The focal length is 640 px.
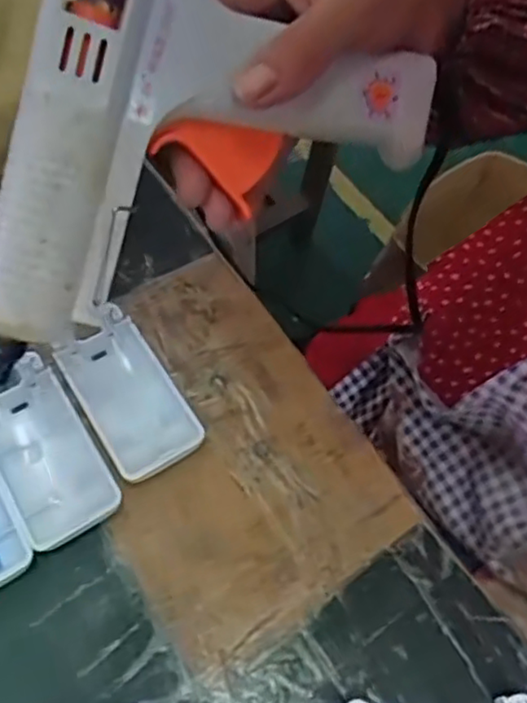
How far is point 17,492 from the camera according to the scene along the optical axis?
0.297 metres

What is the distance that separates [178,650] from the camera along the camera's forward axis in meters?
0.281

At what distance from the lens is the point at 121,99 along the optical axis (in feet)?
0.733

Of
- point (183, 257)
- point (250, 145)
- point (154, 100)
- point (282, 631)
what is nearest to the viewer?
point (154, 100)

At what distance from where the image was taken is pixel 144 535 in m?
0.300

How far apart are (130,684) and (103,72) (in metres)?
0.246

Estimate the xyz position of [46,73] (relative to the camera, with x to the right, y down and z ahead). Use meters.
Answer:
(-0.076, -0.097, 0.213)

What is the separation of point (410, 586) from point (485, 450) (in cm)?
11.9

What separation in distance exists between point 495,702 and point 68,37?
310 mm

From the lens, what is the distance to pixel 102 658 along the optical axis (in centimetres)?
27.6

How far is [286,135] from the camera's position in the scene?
26.3 cm

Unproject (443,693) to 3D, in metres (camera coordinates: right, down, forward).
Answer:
(0.076, 0.147, 0.289)

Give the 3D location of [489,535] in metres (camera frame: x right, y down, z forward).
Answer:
(0.126, 0.104, 0.378)

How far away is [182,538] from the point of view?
30.3cm

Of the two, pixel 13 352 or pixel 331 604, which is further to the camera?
pixel 331 604

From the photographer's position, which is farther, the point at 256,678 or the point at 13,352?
the point at 256,678

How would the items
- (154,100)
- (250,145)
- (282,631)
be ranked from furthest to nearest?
1. (282,631)
2. (250,145)
3. (154,100)

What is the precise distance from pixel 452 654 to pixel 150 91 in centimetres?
27.1

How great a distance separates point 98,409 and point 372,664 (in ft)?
0.566

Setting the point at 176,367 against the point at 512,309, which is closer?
the point at 176,367

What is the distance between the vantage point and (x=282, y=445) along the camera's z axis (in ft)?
1.083

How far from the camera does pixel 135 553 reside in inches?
11.68

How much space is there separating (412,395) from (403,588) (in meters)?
0.147
